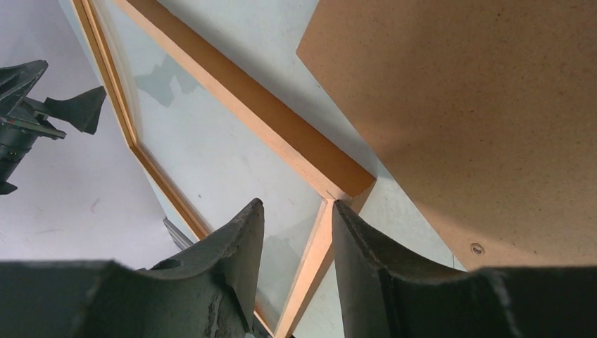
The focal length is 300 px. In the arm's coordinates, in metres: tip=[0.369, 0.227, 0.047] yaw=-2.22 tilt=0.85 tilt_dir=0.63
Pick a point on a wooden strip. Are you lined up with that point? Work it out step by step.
Wooden strip: pixel (338, 179)
Going straight down, the gripper lands at: (318, 190)
Error right in the picture ≈ 0.009 m
Error up in the picture ≈ 0.010 m
Picture right, in the arm's axes = (cos(yaw), sin(yaw)) = (cos(-2.22), sin(-2.22)) = (-0.605, -0.797)
Picture up, in the arm's axes = (-sin(yaw), cos(yaw)) = (0.797, -0.605)
Move = error right × picture right + error up × picture up = 0.009 × (-0.605, -0.797) + 0.010 × (0.797, -0.605) = (0.003, -0.013) m
Goal = tip + move = (0.369, 0.227) + (0.003, -0.013) = (0.372, 0.214) m
Length of the move = √(0.003² + (-0.013)²) = 0.013 m
Lined up (within 0.02 m)? 0.013 < 0.02, so yes
